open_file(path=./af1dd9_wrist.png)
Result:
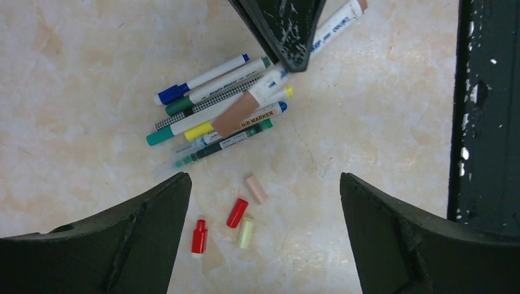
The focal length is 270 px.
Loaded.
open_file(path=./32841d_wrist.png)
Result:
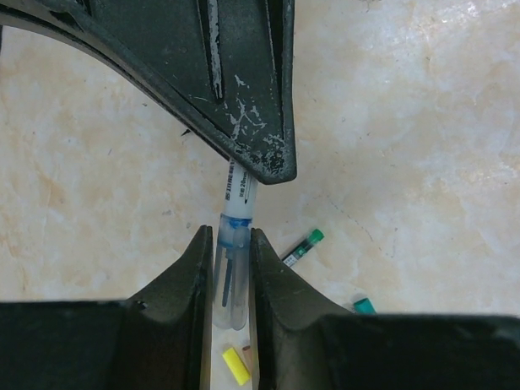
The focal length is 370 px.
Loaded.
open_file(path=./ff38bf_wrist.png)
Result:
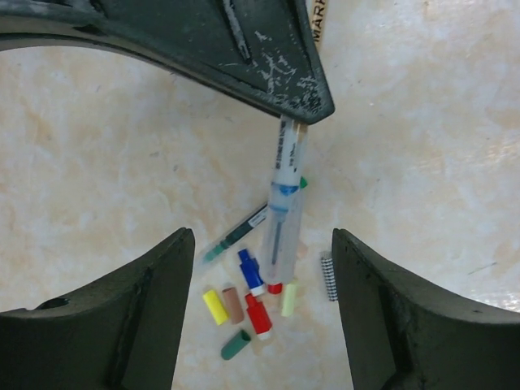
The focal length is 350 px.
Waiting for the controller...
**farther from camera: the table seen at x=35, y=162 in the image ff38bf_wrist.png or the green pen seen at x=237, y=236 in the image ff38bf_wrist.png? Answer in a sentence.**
The table is more distant.

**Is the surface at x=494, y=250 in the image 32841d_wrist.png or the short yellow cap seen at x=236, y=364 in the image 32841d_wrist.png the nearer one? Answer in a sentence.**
That would be the surface at x=494, y=250 in the image 32841d_wrist.png.

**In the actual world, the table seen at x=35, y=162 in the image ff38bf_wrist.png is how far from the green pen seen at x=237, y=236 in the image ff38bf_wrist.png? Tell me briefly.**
Estimated: 25.0 cm.

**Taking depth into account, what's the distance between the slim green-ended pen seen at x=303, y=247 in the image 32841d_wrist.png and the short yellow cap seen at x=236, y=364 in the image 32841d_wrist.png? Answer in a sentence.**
The distance is about 12.2 cm.

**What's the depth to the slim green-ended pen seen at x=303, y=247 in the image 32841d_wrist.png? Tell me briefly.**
About 29.9 cm from the camera.

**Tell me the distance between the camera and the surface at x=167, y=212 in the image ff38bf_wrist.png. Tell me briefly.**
33.1 cm, roughly.

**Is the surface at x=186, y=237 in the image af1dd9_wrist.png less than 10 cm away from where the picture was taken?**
no

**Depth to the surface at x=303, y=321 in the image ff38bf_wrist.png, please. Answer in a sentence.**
The surface at x=303, y=321 in the image ff38bf_wrist.png sits about 29.7 cm away.

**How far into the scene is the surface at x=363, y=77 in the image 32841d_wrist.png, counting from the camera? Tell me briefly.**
Roughly 29.1 cm from the viewpoint.

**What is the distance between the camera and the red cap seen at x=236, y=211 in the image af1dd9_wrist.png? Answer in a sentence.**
I'd estimate 27.8 cm.

